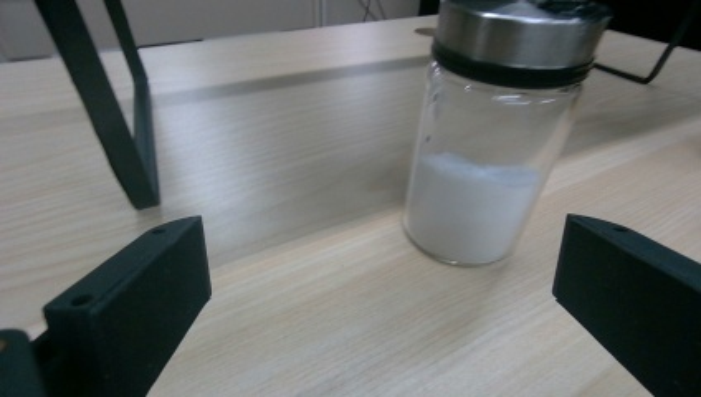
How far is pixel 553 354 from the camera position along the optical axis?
178 mm

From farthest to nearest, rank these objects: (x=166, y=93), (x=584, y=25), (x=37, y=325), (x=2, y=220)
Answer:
(x=166, y=93) > (x=2, y=220) > (x=37, y=325) > (x=584, y=25)

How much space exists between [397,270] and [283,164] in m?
0.137

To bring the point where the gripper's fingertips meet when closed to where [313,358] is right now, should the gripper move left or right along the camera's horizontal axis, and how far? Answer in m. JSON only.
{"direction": "left", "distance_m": 0.028}

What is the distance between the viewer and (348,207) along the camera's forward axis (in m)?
0.257

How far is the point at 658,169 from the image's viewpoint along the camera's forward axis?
0.308 m

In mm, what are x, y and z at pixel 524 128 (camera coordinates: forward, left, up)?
(173, -84, 34)

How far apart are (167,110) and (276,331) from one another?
11.52 inches

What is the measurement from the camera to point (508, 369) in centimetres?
17.2

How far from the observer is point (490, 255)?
0.217 m

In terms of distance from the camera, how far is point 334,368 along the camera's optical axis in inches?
6.68

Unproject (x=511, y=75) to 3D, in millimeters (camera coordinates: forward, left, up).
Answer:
(158, -71, 55)

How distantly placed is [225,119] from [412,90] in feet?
0.701

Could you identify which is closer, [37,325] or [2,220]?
[37,325]

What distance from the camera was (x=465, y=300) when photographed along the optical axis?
0.201 meters

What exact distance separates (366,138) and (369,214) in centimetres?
10.6

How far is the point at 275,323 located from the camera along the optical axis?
0.609ft

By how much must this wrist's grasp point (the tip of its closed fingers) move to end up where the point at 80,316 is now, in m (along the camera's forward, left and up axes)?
(-0.061, 0.050, -0.010)

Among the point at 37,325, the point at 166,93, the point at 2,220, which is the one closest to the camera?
the point at 37,325

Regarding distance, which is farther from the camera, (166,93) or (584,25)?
(166,93)

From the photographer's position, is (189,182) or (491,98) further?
(189,182)

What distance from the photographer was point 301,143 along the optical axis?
12.77 inches

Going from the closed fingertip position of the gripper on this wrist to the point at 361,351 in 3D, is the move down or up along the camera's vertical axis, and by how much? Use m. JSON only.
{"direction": "down", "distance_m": 0.067}

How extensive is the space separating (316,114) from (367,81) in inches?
4.20

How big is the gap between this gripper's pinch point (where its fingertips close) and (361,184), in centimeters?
16.6

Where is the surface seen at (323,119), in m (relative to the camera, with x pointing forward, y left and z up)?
(0.360, 0.027, 0.080)

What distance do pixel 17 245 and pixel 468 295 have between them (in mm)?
283
